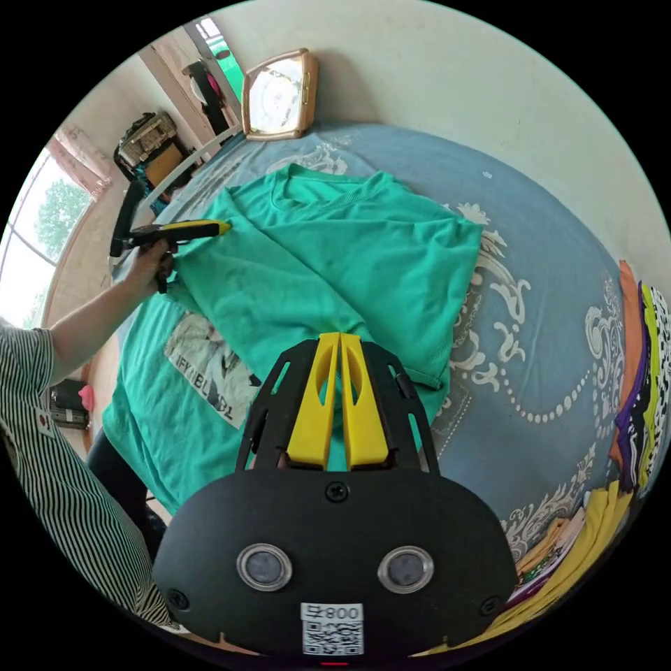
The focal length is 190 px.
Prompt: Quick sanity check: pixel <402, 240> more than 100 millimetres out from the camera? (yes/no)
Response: Yes.

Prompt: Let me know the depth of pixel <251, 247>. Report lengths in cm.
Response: Roughly 31.2 centimetres.

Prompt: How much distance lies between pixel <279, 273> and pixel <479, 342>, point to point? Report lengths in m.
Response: Roughly 0.304 metres.

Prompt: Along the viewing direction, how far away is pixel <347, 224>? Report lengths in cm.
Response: Roughly 29.9 centimetres.

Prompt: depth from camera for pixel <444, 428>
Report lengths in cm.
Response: Roughly 20.8 centimetres.

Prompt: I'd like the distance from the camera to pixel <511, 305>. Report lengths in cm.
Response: Roughly 22.6 centimetres.

